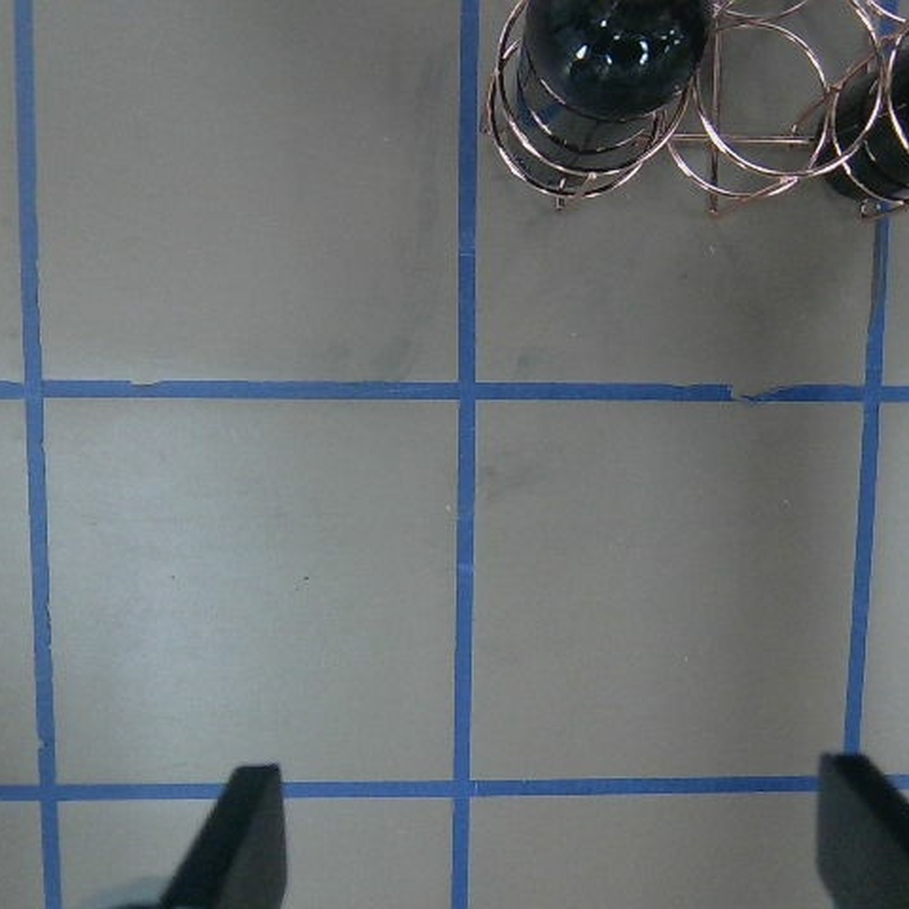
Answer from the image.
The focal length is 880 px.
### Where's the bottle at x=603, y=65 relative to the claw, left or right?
Hmm, right.

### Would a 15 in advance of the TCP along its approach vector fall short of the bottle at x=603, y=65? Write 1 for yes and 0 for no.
0

